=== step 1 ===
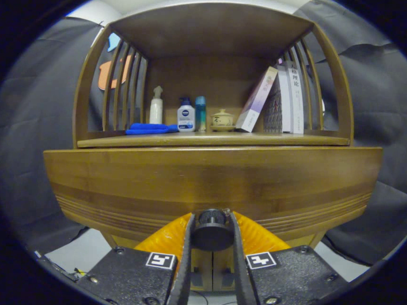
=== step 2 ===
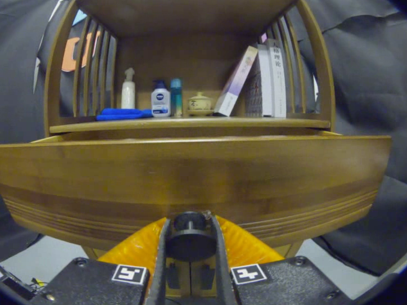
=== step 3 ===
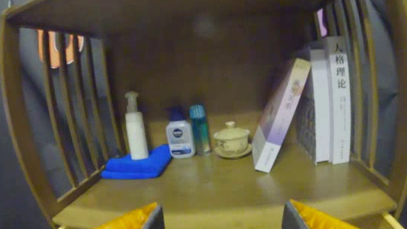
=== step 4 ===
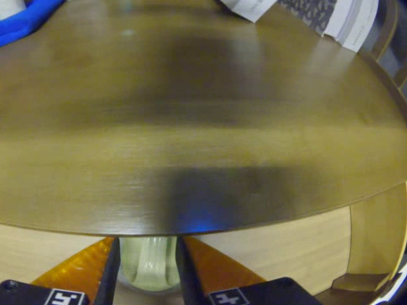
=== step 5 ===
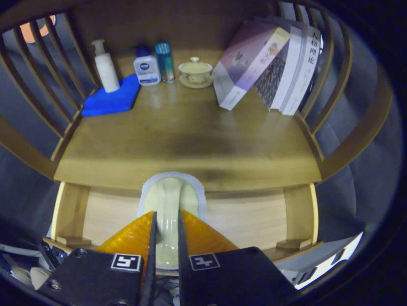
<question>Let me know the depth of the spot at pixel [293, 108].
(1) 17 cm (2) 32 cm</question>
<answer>(2)</answer>
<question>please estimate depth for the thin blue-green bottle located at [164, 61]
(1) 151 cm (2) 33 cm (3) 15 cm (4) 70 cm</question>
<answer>(2)</answer>
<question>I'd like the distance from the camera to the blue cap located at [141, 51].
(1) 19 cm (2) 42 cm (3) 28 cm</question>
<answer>(3)</answer>
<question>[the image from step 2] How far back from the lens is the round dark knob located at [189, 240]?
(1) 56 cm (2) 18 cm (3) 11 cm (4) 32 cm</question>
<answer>(3)</answer>
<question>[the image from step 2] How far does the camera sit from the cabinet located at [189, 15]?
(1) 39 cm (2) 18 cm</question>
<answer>(1)</answer>
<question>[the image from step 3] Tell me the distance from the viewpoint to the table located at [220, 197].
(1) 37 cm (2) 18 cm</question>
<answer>(1)</answer>
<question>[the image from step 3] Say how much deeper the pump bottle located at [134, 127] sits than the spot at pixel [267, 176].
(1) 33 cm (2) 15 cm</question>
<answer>(2)</answer>
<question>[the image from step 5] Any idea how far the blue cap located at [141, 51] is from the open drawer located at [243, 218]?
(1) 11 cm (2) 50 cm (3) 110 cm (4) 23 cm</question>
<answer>(2)</answer>
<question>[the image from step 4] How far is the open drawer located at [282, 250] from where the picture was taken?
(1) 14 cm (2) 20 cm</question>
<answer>(2)</answer>
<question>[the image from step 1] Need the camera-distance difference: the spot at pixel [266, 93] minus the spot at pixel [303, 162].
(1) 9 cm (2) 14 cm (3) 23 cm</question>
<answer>(3)</answer>
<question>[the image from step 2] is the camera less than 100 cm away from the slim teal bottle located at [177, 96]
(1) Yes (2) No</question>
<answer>(1)</answer>
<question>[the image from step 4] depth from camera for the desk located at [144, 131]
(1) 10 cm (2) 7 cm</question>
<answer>(1)</answer>
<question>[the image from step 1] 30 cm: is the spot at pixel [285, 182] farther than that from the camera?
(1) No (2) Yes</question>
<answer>(1)</answer>
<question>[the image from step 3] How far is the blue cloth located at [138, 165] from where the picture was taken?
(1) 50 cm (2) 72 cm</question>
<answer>(1)</answer>
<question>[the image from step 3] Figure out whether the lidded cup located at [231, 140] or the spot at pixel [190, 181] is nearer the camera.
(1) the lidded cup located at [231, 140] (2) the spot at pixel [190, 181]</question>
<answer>(2)</answer>
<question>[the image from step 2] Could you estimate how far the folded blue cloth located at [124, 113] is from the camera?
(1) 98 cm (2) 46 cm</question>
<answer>(2)</answer>
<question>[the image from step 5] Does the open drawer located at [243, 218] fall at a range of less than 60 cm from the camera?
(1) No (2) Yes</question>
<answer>(2)</answer>
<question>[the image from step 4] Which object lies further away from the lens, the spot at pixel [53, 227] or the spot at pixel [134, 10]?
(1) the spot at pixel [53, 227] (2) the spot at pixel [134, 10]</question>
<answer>(2)</answer>
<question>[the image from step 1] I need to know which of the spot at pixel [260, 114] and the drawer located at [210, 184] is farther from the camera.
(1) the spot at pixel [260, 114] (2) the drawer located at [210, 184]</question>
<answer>(1)</answer>
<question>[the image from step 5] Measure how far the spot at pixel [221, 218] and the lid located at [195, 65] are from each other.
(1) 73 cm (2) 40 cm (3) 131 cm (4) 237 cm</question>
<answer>(2)</answer>
